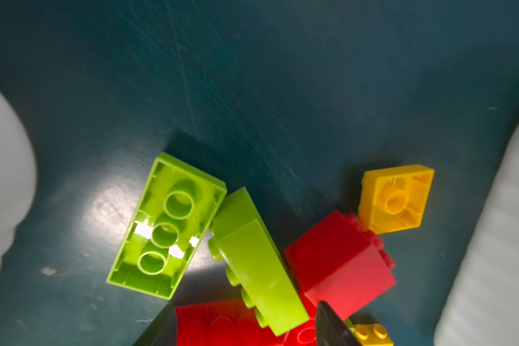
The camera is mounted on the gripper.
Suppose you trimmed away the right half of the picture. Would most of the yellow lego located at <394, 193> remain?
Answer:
no
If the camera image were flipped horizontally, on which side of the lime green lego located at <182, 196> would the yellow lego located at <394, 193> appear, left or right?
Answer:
left
